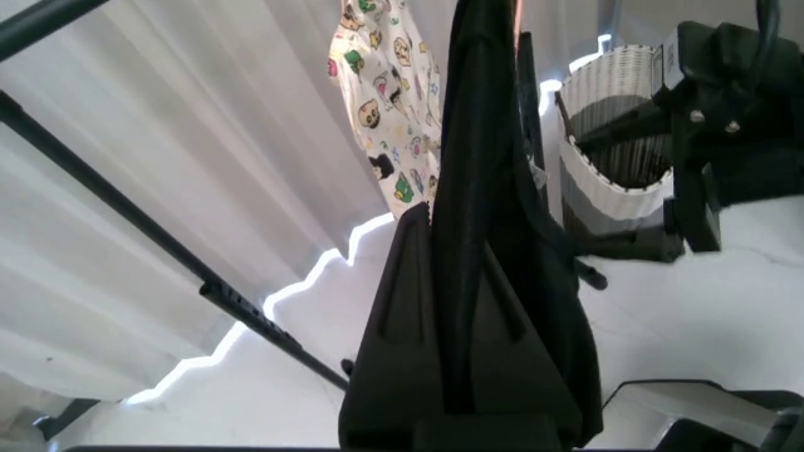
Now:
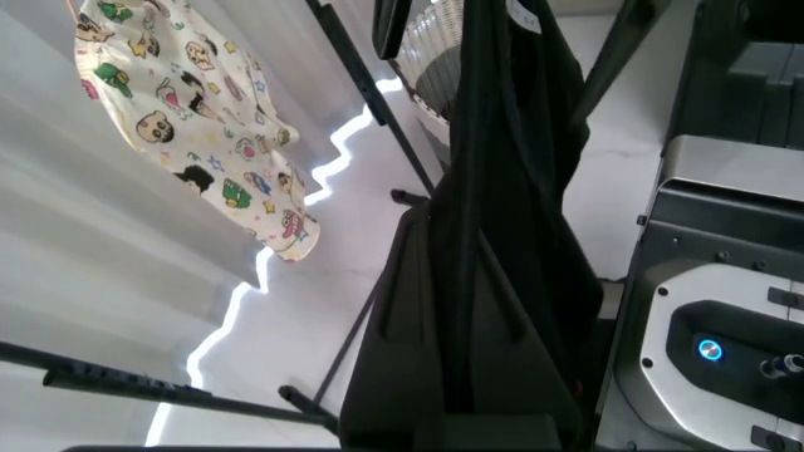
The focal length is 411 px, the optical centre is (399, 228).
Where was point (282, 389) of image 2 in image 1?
[344, 362]
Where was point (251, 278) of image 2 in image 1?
[342, 247]
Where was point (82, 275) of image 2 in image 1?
[218, 199]
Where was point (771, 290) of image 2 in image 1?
out of view
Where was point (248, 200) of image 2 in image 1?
[411, 196]
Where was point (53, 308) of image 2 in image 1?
[188, 219]
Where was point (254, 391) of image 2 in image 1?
[319, 351]
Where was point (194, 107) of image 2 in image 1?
[392, 99]
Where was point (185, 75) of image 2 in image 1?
[393, 69]
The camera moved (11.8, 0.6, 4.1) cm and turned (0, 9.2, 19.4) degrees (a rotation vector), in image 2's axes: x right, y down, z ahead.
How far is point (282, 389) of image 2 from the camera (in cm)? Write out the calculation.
Same point in image 1: (344, 362)
Lens distortion: small
Corrected for the turn = (344, 362) rotated by (0, -9.2, -19.4) degrees = (326, 388)
Parallax in x = 326 - 282 = 44 px
Pixels from centre = 326 - 399 = -73 px
Depth = (focal length * move right - pixels from centre * move ahead) / parallax = (411 * 11.8 - (-73) * 4.1) / 44 = (4849.8 - (-299.3)) / 44 = 5149.1 / 44 = 117.0 cm
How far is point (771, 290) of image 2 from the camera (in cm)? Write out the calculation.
Same point in image 1: out of view, so can't triangulate
Estimated depth ≈ 32.7 cm
